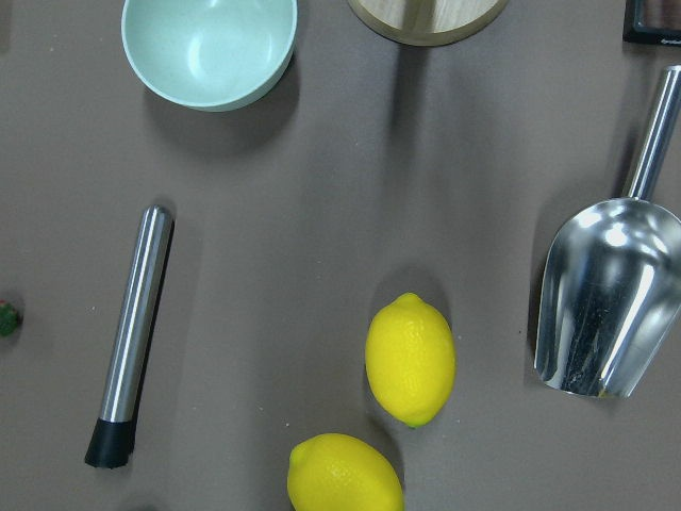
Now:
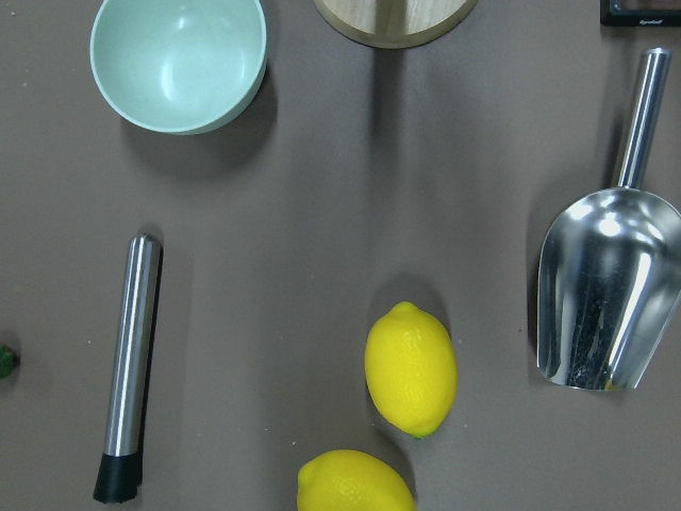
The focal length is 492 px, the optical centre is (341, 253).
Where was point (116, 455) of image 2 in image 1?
[111, 420]
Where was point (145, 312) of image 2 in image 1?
[152, 283]
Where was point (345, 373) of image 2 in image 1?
[344, 359]
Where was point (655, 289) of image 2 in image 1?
[656, 301]
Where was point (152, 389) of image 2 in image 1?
[152, 359]
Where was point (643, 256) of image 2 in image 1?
[646, 268]
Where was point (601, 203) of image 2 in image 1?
[610, 213]
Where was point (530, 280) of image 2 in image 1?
[533, 283]
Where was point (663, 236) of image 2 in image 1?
[667, 250]
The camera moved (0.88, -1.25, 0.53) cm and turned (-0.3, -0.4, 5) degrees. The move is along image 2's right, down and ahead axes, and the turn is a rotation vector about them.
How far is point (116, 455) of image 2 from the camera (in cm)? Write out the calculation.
In image 1: (111, 420)
Lens distortion: small
Without the rotation = (111, 420) rotated by (0.3, 0.4, -5) degrees = (131, 436)
Parallax in y = 436 - 455 = -19 px
Pixels from centre = 436 - 253 = 183 px
Depth = (focal length * move down - pixels from centre * move ahead) / parallax = (492 * (-1.25) - 183 * 0.53) / (-19) = (-615 - 96.99) / (-19) = -711.99 / (-19) = 37.5 cm
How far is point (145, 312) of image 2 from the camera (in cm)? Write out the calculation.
In image 1: (152, 283)
Lens distortion: small
Without the rotation = (152, 283) rotated by (0.3, 0.4, -5) degrees = (159, 296)
Parallax in y = 296 - 312 = -16 px
Pixels from centre = 296 - 253 = 43 px
Depth = (focal length * move down - pixels from centre * move ahead) / parallax = (492 * (-1.25) - 43 * 0.53) / (-16) = (-615 - 22.79) / (-16) = -637.79 / (-16) = 39.9 cm
